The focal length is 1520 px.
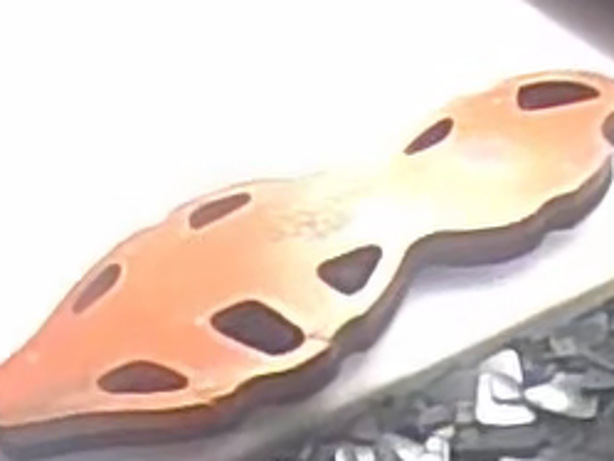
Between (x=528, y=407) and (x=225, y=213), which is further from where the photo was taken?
(x=225, y=213)

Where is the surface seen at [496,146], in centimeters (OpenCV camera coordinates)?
(8.8, -3.9, 70.2)

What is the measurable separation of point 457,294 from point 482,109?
0.380ft

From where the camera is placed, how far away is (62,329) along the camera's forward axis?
641mm

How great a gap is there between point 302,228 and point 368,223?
0.030 m

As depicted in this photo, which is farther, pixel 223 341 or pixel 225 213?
pixel 225 213

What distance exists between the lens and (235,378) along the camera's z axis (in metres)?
0.602

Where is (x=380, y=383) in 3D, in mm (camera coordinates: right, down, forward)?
(31, 63, 629)

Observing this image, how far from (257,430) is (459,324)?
0.105 m

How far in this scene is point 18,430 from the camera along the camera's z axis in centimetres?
61.0

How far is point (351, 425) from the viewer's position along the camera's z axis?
0.618 meters

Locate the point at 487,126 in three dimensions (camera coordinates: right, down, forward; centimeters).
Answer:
(8.5, -4.9, 71.5)

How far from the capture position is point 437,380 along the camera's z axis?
2.065ft

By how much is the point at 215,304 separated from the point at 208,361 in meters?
0.033

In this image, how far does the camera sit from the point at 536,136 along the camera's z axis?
2.302ft

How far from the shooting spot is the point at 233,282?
0.642 m

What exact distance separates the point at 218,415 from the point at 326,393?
0.048 metres

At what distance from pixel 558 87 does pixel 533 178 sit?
0.198ft

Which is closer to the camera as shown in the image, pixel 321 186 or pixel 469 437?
pixel 469 437

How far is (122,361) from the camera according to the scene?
2.030 feet

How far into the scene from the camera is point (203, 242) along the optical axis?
67.0 cm
